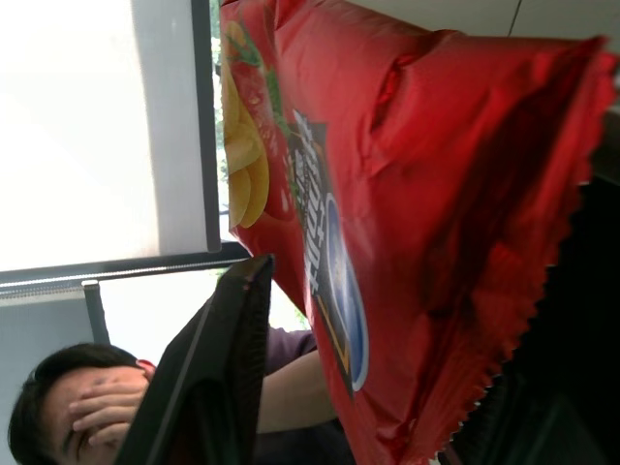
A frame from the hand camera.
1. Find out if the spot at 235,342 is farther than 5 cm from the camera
yes
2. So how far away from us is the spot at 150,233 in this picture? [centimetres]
Maybe 89.2 cm.
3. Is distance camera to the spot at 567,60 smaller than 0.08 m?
yes
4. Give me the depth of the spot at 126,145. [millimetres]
That's 763 mm.
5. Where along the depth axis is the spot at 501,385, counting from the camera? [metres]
Close to 0.062 m.
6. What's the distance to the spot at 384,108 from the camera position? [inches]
About 2.4 in.
